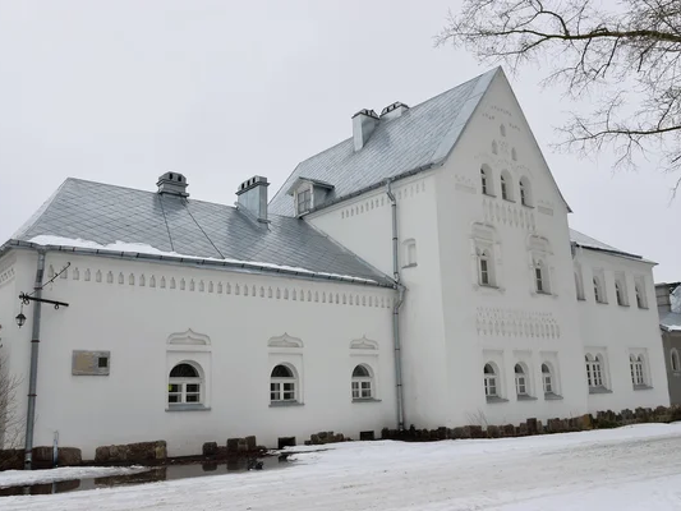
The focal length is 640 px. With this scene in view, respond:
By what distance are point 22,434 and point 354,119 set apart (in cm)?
1724

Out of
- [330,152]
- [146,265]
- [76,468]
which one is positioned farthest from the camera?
[330,152]

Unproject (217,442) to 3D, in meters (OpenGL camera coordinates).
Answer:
(-2.78, -4.24, -14.47)

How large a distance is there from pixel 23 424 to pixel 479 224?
13.5 m

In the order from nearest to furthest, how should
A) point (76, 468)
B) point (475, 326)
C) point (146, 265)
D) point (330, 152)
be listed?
1. point (76, 468)
2. point (146, 265)
3. point (475, 326)
4. point (330, 152)

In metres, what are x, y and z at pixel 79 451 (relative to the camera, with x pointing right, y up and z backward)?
(-5.10, -3.84, -12.43)

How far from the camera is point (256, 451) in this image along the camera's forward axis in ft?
48.5

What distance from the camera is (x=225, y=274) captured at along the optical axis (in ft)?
50.9

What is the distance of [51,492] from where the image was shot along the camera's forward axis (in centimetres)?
930

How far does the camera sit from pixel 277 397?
1617 cm

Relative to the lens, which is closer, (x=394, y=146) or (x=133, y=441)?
(x=133, y=441)

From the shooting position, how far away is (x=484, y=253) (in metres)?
20.0

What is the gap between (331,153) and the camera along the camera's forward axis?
1039 inches

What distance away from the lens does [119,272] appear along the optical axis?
1389 centimetres

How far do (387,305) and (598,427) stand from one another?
336 inches

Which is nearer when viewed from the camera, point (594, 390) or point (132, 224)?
point (132, 224)

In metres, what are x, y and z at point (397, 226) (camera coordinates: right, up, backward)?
(1.74, 0.88, -19.57)

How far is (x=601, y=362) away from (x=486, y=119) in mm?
10656

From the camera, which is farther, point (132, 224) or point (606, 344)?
point (606, 344)

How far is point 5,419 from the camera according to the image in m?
11.8

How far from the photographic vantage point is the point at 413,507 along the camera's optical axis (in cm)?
758

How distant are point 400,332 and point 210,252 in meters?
6.21

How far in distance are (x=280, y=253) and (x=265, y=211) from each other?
2928mm
